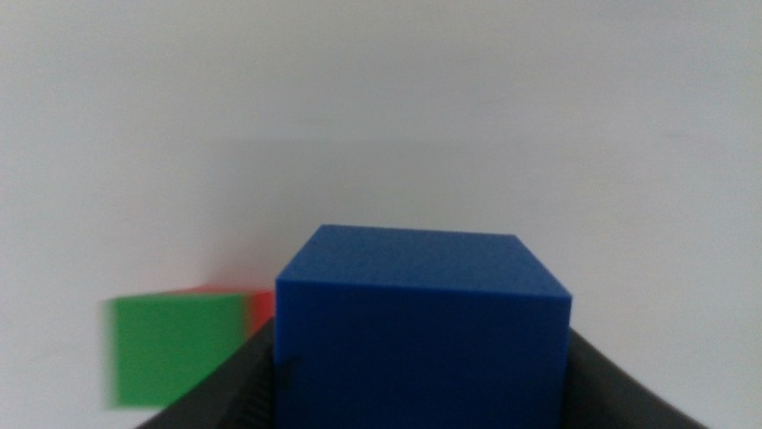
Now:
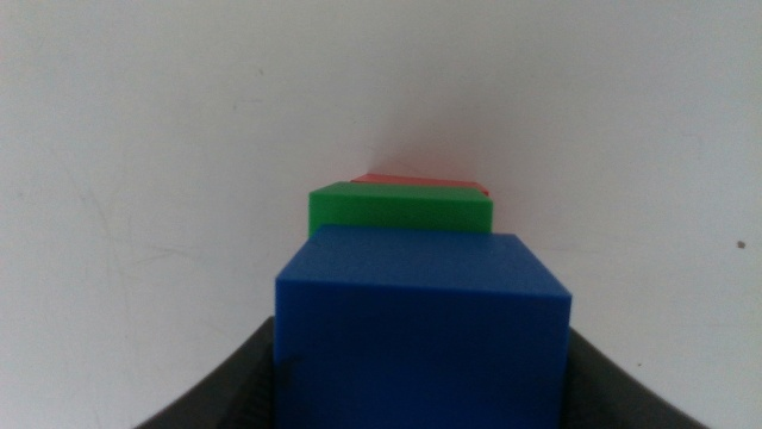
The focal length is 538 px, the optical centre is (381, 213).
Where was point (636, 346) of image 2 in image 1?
hidden
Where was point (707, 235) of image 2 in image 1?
hidden
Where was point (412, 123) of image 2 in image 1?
[247, 238]
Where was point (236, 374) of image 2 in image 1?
on the gripper
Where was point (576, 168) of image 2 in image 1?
hidden
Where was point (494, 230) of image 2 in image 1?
hidden
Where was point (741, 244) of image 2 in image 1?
hidden
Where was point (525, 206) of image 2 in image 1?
hidden
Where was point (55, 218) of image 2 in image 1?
out of view
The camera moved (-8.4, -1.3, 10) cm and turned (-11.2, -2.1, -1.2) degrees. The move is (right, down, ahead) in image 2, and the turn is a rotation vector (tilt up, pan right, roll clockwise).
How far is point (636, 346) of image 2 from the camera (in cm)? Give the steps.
Match in image 1: hidden, so can't triangulate
Estimated depth ≈ 23.9 cm
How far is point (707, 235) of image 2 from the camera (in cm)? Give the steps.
Match in image 1: hidden, so can't triangulate
Estimated depth ≈ 23.1 cm
